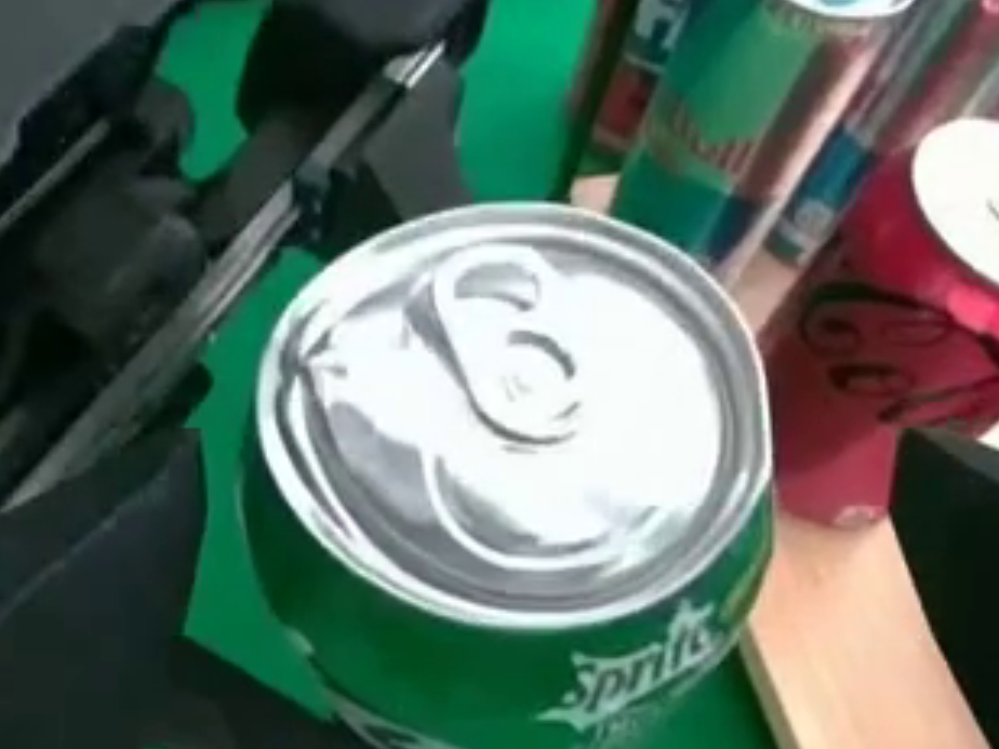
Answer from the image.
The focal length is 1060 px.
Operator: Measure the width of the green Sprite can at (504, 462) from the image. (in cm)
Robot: 6.7
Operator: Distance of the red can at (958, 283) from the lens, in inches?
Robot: 9.4
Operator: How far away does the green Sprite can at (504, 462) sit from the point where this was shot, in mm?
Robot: 118
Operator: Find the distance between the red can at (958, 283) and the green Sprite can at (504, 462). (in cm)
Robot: 16.3
